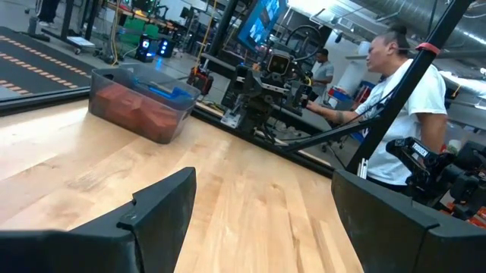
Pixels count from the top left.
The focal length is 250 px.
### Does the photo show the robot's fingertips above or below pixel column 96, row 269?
Above.

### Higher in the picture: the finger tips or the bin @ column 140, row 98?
The bin @ column 140, row 98.

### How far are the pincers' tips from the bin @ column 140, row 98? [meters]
0.441 meters.

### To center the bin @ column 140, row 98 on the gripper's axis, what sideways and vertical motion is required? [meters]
0.216 meters to the left and 0.035 meters down.

